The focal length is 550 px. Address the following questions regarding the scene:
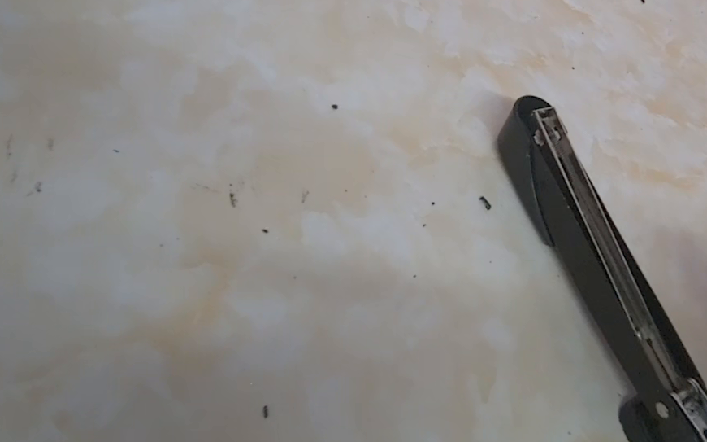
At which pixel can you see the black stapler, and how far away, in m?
(595, 250), 0.222 m

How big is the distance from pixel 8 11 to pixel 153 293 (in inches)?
4.78

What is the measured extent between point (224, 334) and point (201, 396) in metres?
0.020

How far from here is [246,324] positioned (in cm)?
21.2

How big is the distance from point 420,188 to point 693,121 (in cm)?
20.3

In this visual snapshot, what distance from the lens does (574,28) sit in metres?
0.321

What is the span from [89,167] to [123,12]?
7.1 cm

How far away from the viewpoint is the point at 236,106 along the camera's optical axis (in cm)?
24.9

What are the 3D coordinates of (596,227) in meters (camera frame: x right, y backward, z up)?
(0.108, -0.225, -0.003)

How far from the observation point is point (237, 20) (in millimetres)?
268

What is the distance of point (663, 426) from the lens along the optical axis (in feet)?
0.665

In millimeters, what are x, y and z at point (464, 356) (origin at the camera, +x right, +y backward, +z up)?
(46, -220, -51)

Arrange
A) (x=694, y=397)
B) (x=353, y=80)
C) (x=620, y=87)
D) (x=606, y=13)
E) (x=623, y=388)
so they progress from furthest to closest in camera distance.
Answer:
(x=606, y=13) > (x=620, y=87) > (x=353, y=80) > (x=623, y=388) > (x=694, y=397)

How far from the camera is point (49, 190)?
8.71 inches

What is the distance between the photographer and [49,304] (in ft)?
0.676

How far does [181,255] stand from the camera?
0.719 feet

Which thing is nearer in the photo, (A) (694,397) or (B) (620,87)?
(A) (694,397)

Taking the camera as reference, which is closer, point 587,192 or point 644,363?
point 644,363
